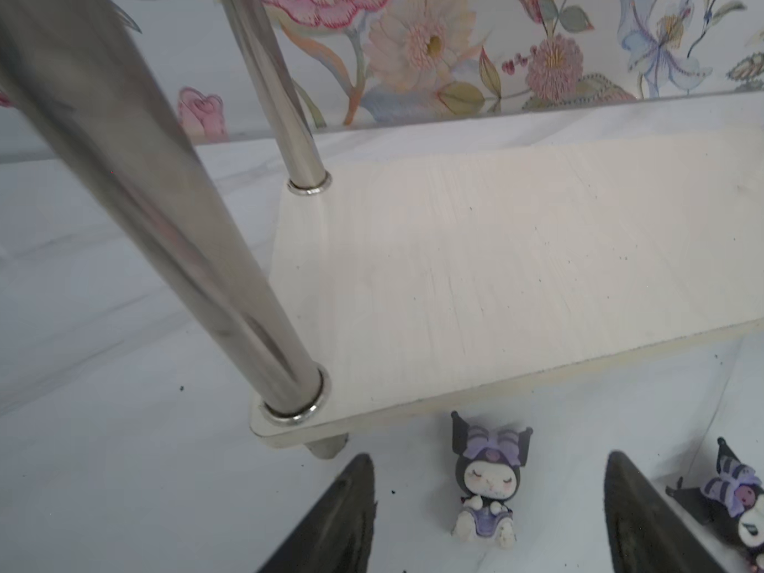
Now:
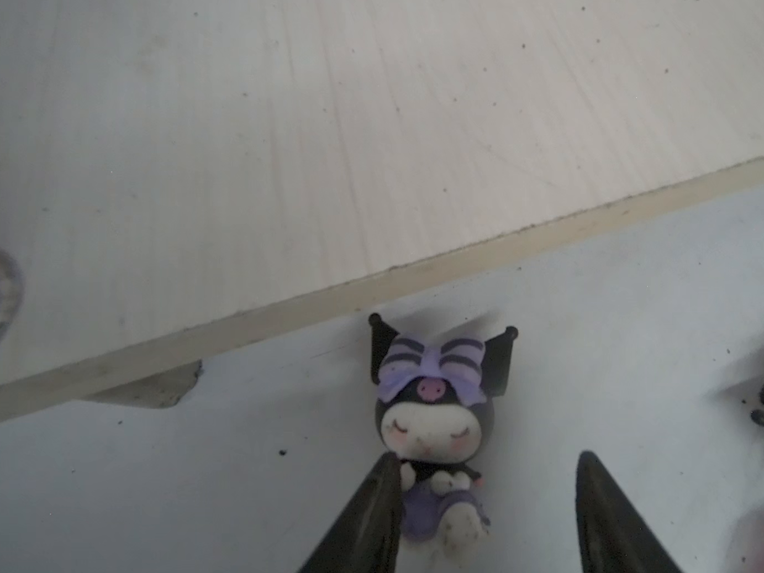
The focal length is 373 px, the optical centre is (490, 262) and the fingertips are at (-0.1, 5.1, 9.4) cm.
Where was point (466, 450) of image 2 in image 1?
[509, 491]
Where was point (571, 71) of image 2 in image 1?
[562, 295]
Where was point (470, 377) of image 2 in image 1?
[514, 450]
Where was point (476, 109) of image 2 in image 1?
[518, 312]
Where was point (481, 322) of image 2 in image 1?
[515, 424]
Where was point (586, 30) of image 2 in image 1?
[570, 273]
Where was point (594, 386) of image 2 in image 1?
[577, 467]
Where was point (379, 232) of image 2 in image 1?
[475, 368]
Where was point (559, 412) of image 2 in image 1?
[556, 480]
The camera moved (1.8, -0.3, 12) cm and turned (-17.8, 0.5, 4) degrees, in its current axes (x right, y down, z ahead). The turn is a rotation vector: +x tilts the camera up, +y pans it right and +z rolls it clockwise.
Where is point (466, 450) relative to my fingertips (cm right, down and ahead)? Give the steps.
In image 1: (509, 491)
Lens distortion: small, but non-square pixels can throw off triangulation
Estimated depth ≈ 10.4 cm
Right of the camera ≈ -0.7 cm
Down from the camera ≈ 4.9 cm
From the fingertips = (right, down, depth) − fingertips = (-0.7, 4.9, 10.4) − (-0.1, 5.1, 9.4) = (-0.6, -0.2, 1.0) cm
Would the fingertips close on that exact spot? maybe
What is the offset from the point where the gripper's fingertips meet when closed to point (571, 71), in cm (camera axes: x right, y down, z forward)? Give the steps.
In image 1: (562, 295)
Lens distortion: small, but non-square pixels can throw off triangulation
Estimated depth ≈ 11.1 cm
Right of the camera ≈ 2.4 cm
Down from the camera ≈ -5.3 cm
From the fingertips = (right, down, depth) − fingertips = (2.4, -5.3, 11.1) − (-0.1, 5.1, 9.4) = (2.5, -10.4, 1.7) cm
Would the fingertips close on that exact spot? no
